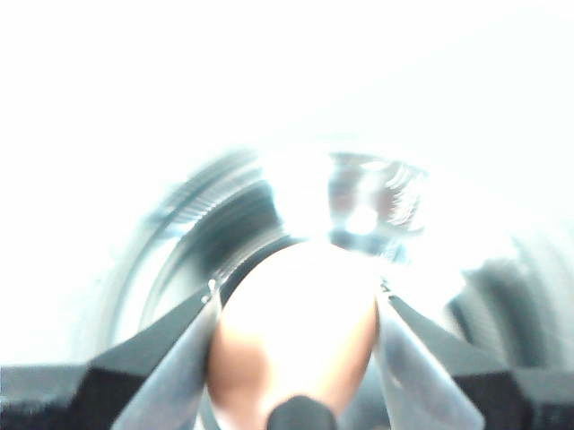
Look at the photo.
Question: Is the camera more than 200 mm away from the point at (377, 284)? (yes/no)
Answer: no

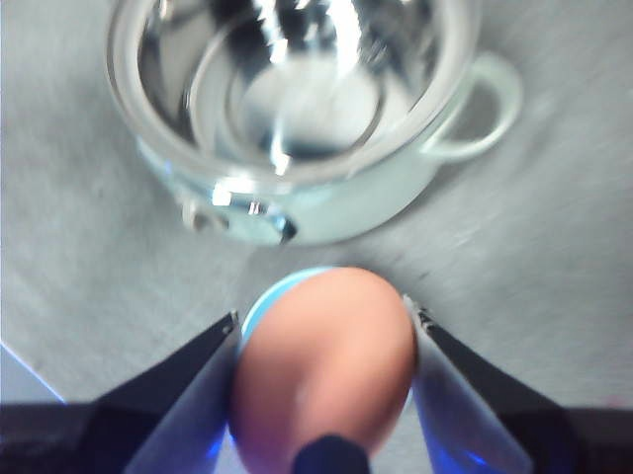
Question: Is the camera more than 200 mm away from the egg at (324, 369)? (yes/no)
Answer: no

